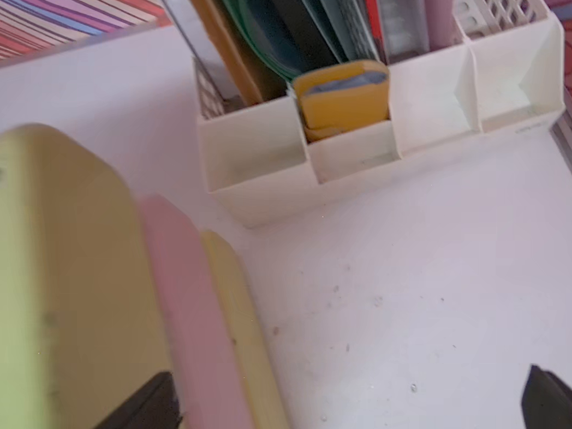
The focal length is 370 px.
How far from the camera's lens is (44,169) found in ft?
0.525

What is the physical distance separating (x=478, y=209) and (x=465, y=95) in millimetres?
106

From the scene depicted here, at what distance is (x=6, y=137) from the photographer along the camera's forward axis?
0.160 m

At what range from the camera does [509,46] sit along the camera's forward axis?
0.300 m

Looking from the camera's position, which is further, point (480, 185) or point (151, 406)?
point (480, 185)

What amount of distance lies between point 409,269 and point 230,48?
0.755 feet

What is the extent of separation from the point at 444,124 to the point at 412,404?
24.0 centimetres

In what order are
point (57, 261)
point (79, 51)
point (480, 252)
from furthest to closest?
point (79, 51) → point (480, 252) → point (57, 261)

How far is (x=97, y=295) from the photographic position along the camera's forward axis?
161 millimetres

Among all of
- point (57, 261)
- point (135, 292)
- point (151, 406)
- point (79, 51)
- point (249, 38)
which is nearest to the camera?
point (151, 406)

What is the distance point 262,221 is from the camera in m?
0.371

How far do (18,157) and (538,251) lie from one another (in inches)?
14.45

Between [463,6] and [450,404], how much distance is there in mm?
414

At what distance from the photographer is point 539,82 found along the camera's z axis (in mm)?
323

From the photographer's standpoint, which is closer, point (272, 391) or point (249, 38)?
point (249, 38)

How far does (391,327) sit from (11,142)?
28.0cm

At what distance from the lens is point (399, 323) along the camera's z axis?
0.320m

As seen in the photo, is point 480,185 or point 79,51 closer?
point 480,185

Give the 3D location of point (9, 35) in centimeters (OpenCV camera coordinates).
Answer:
(-34.3, -21.6, 52.9)

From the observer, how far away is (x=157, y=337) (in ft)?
0.620

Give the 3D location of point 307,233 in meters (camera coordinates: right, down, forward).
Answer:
(0.024, 0.016, 0.364)

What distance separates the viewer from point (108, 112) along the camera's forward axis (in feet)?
1.551

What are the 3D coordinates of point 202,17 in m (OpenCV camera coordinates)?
(-0.051, -0.117, 0.240)
